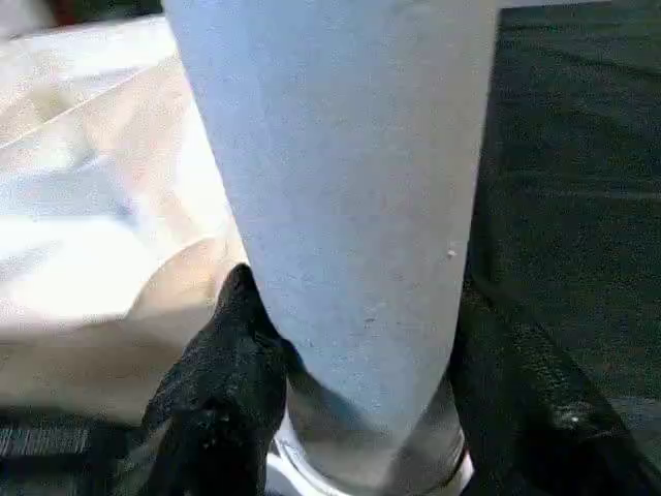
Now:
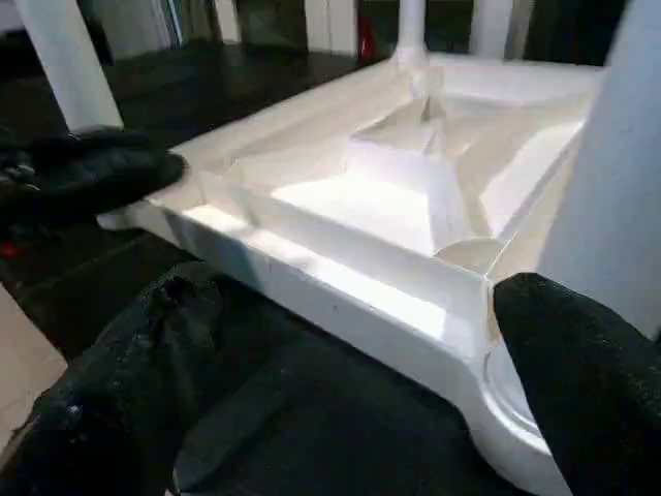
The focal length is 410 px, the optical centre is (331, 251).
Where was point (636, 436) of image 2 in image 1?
on the gripper
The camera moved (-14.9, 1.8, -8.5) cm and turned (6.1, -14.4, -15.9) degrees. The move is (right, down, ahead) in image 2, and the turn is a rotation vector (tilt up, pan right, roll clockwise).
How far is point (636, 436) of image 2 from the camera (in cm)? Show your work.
Same point in image 1: it moves with the camera, so can't triangulate
Depth: about 5.9 cm
